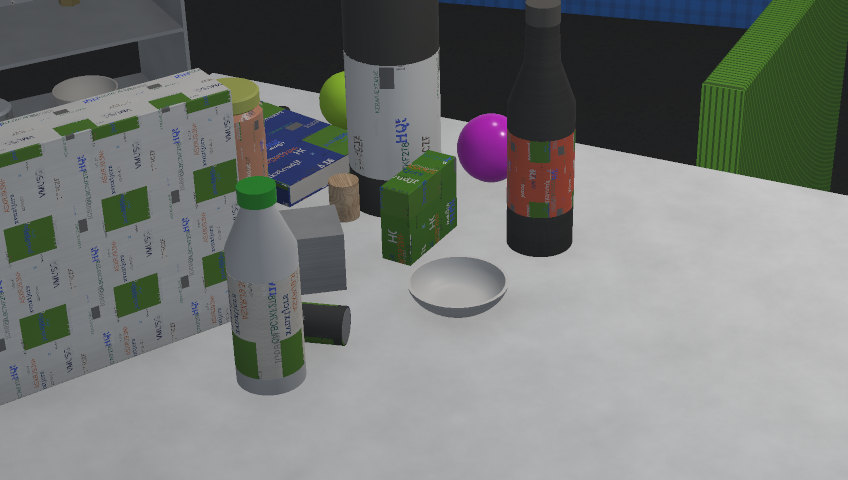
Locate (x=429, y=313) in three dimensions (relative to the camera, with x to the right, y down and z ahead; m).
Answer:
(0.005, 0.062, 1.344)

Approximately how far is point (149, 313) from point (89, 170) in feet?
0.474

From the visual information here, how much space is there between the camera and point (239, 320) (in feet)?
3.995

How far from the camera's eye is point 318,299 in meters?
1.367

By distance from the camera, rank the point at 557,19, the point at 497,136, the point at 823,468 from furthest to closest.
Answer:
the point at 497,136, the point at 557,19, the point at 823,468

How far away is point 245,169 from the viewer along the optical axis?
1.443 metres

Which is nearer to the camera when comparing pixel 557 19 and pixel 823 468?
pixel 823 468

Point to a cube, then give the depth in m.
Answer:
[318,248], 1.355 m

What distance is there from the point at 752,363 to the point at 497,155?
0.357 m

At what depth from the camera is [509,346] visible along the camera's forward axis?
129.7 centimetres

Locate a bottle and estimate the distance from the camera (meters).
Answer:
[541, 141], 1.365 meters

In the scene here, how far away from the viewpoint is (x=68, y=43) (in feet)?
8.357

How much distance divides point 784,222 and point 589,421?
1.209 ft

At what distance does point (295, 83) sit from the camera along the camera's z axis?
3690 millimetres

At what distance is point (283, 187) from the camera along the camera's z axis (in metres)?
1.508

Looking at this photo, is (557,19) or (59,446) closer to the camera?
(59,446)

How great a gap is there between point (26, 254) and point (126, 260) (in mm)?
85

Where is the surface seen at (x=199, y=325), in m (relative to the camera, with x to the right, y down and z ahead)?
(-0.187, 0.071, 1.321)

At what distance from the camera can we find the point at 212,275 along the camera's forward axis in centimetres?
130.8
